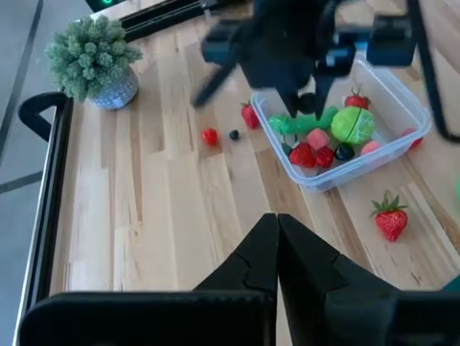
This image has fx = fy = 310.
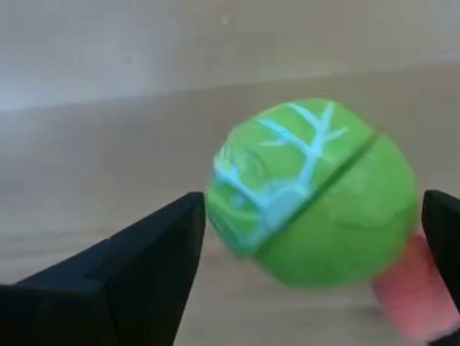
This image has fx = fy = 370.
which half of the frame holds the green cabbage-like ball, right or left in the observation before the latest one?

right

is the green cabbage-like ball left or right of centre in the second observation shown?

right

